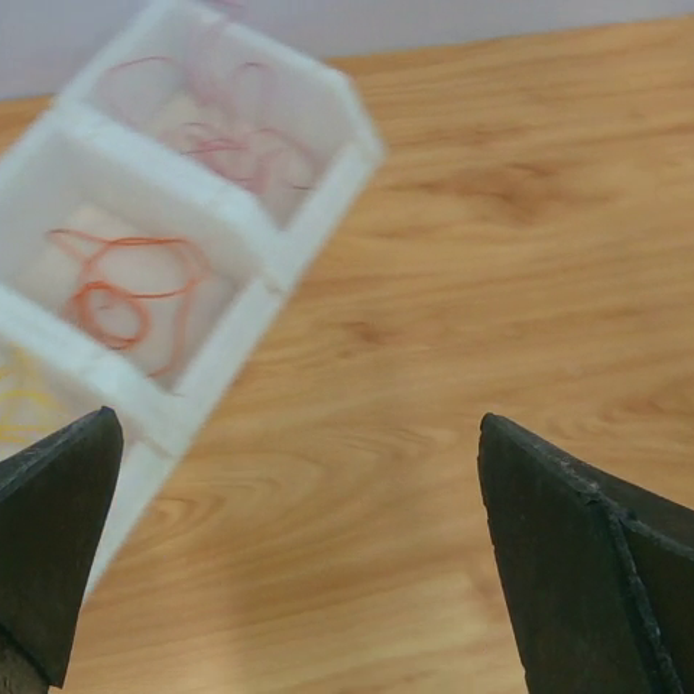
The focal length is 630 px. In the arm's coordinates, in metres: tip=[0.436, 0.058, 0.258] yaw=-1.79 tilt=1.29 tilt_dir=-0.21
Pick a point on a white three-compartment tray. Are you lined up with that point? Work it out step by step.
White three-compartment tray: at (93, 174)
Going straight down, the gripper lands at: (294, 541)
Gap right in the image ≈ -0.135 m
Gap up in the image ≈ 0.221 m
Image right, in the arm's axes = (cos(yaw), sin(yaw)) = (cos(-1.79), sin(-1.79)) = (-0.217, -0.976)
Image up, in the arm's axes = (-sin(yaw), cos(yaw)) = (0.976, -0.217)
Move = gap right · image right + gap up · image up = -0.135 · (-0.217, -0.976) + 0.221 · (0.976, -0.217) = (0.245, 0.084) m
Goal = tip + move = (0.436, 0.058) + (0.245, 0.084) = (0.681, 0.142) m
Length of the move = √(0.245² + 0.084²) = 0.259 m
Lined up (within 0.02 m)? 0.259 ≥ 0.02, so no
